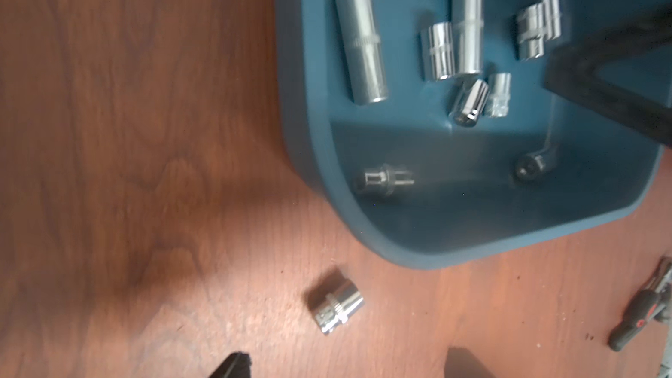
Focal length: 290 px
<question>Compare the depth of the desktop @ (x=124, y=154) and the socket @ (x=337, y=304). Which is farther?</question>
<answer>socket</answer>
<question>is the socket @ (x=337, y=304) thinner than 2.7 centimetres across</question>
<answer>yes</answer>
